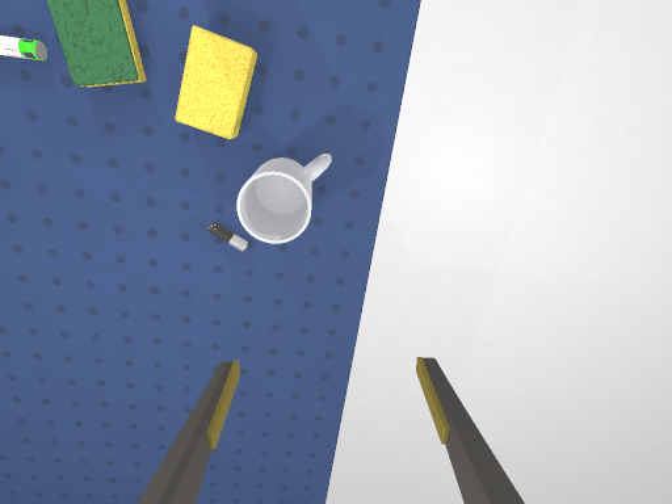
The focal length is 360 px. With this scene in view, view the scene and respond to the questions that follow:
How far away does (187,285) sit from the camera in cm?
49.2

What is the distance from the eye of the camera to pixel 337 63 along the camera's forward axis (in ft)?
1.324

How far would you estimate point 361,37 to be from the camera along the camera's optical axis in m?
0.395

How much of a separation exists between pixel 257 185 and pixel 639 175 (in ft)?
5.273

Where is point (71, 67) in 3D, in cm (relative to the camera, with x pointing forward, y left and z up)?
(36.9, 26.8, 18.7)

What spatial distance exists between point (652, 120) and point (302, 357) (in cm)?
157.8

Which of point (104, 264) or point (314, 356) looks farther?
point (314, 356)

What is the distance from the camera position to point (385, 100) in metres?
0.420

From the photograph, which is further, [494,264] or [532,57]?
[494,264]

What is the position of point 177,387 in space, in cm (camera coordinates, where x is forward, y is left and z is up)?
(55.4, 24.1, -20.7)

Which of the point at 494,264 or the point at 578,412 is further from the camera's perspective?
the point at 578,412

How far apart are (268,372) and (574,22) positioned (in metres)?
1.445

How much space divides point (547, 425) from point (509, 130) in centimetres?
152.0

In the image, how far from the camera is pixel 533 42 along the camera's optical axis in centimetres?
121.5

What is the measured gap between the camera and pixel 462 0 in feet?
3.803

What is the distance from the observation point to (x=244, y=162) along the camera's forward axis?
0.437 metres

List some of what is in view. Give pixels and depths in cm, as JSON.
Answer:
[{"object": "battery", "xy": [227, 236], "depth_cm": 45.6}, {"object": "sponge", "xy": [215, 83], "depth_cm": 36.7}, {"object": "mug", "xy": [280, 198], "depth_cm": 45.2}]

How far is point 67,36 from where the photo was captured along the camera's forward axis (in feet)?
1.178
